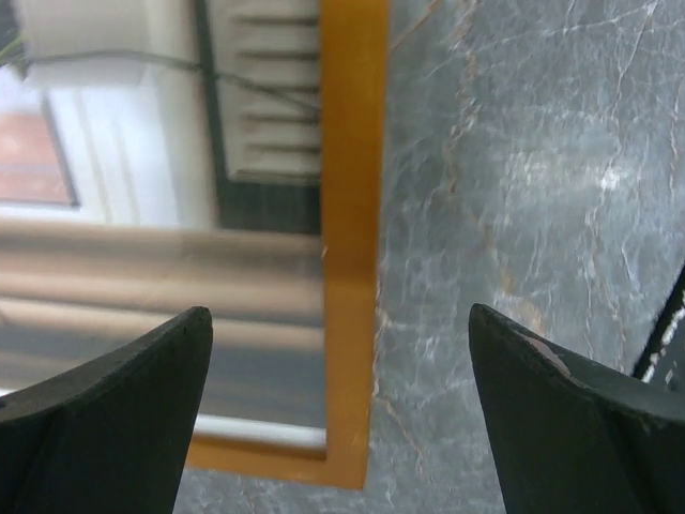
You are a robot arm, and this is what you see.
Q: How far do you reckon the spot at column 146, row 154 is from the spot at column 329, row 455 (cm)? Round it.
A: I get 16 cm.
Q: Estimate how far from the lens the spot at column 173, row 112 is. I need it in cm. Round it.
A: Somewhere near 16 cm.
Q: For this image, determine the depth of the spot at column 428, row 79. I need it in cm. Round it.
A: Somewhere near 16 cm.
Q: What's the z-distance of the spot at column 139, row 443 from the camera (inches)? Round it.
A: 4 in.
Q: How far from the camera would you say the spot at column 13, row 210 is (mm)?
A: Close to 196 mm.
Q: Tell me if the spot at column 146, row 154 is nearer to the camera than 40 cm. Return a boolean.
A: True
